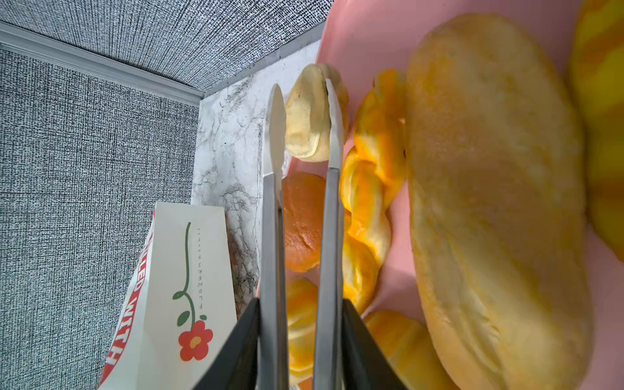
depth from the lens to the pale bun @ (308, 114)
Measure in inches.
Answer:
roughly 6.6 in
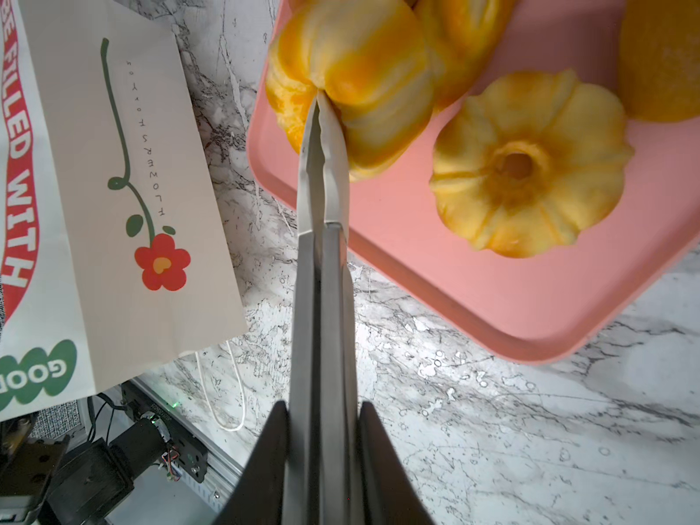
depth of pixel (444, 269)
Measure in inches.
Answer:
roughly 8.4 in
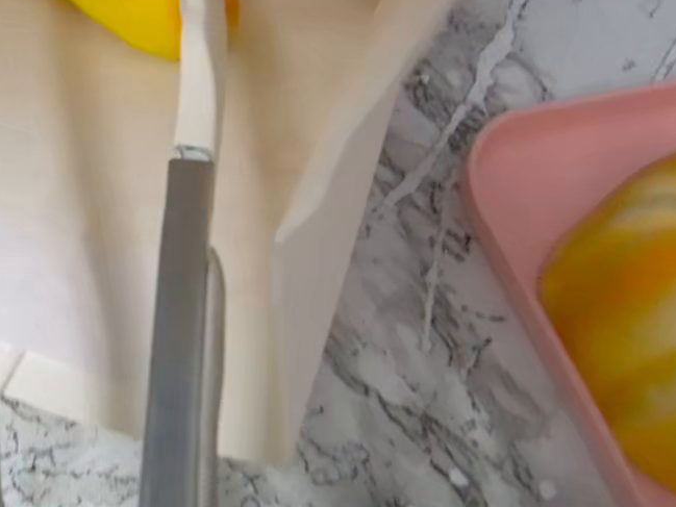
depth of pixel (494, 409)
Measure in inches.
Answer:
roughly 9.3 in
